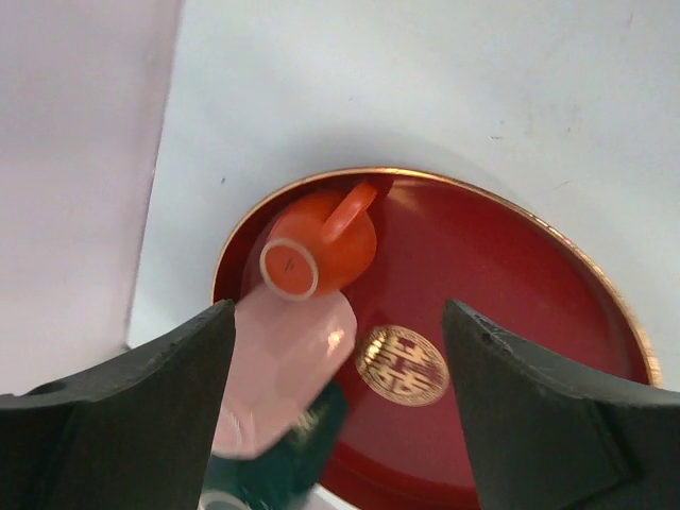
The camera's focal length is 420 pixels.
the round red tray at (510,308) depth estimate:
0.246 metres
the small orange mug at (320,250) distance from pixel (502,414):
0.149 metres
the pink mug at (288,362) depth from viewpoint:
0.241 metres
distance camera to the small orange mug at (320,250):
0.228 metres
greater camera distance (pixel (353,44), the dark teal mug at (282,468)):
the dark teal mug at (282,468)
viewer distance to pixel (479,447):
0.109 metres
